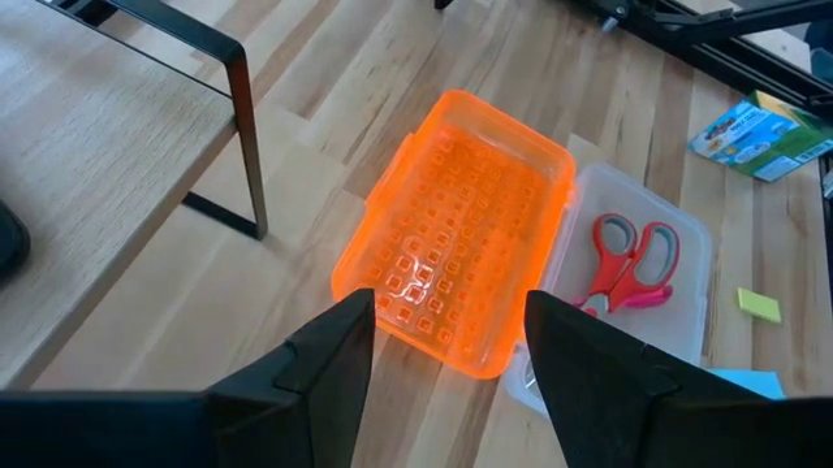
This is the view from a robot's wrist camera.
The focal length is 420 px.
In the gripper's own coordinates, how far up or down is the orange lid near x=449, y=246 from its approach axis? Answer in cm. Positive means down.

6.8

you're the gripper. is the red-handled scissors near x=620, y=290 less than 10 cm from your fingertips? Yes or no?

no

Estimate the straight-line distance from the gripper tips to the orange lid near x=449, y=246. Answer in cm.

23.6

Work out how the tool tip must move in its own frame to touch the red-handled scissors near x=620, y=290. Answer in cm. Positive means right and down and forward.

(15.3, 10.2, 21.2)

